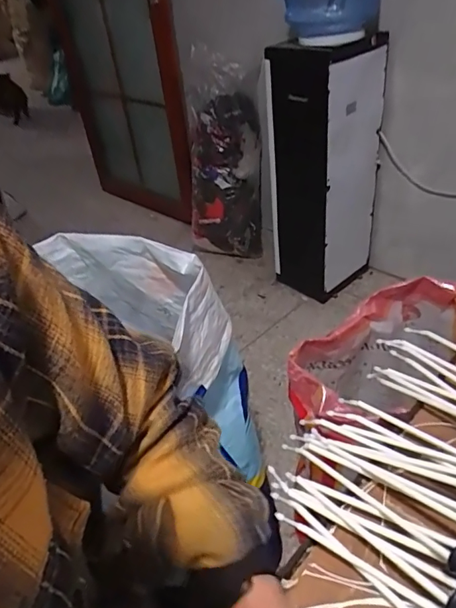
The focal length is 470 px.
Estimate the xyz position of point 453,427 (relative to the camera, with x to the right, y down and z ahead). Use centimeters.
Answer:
(22.2, 12.2, 46.5)

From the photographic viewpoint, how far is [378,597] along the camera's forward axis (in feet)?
1.159

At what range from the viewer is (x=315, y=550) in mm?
384

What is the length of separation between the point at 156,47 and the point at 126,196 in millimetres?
898

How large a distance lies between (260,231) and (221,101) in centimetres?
52.2

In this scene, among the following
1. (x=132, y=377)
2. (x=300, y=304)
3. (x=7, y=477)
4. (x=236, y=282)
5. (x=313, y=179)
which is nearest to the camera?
(x=7, y=477)

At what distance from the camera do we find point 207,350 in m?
0.680

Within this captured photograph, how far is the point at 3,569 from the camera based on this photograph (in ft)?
0.660

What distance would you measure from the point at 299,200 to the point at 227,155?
0.389 meters

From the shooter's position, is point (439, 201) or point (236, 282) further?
point (236, 282)

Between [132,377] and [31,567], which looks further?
[132,377]

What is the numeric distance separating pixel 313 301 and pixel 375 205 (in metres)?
0.399

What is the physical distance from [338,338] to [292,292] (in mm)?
992

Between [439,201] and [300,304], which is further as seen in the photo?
[300,304]

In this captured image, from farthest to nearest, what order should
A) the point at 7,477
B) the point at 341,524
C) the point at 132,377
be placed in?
the point at 341,524
the point at 132,377
the point at 7,477

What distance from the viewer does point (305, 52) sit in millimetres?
1183

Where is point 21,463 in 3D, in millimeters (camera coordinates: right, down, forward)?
(-92, 71, 209)

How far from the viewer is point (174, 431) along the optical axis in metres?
0.322

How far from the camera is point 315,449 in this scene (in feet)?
1.444

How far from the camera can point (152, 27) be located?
5.065 ft

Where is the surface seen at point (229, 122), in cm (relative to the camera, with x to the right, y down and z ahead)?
(0.6, -61.2, 158.6)

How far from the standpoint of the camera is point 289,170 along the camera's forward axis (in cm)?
141.5

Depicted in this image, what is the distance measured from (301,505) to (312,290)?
4.275 feet
